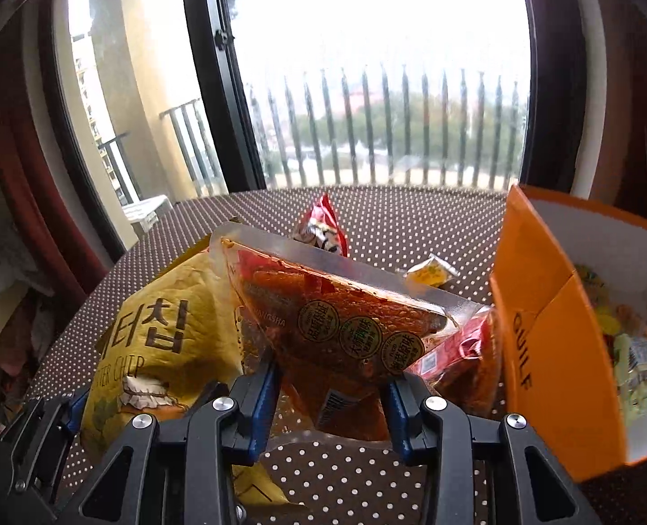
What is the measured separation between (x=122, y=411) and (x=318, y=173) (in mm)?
667

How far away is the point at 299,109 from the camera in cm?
57.1

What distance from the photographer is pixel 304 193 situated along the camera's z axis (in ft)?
1.589

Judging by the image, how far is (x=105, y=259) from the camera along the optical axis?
972mm

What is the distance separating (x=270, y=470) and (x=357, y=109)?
2.080 ft

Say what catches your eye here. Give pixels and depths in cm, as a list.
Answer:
- orange box (549, 346): 11.4 cm
- dotted cloth (420, 216): 37.5 cm
- red snack packet (323, 229): 25.2 cm
- small yellow packet (431, 272): 25.6 cm

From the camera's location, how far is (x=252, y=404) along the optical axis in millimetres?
73

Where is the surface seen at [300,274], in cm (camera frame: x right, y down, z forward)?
(-0.7, 0.4, 9.0)

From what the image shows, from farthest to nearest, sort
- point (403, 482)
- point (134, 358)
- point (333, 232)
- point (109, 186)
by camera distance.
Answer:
point (109, 186)
point (333, 232)
point (403, 482)
point (134, 358)

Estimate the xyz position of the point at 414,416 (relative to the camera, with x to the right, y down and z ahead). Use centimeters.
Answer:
(2.6, 4.4, 6.8)

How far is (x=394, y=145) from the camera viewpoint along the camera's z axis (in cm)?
58.5

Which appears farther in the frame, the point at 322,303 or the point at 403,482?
the point at 403,482

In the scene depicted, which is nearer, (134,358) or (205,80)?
(134,358)

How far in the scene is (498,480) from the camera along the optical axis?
0.149ft

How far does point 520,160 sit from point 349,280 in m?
0.661

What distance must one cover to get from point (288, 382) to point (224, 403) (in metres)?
0.030

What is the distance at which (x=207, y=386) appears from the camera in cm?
9.7

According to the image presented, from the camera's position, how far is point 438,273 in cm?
25.7
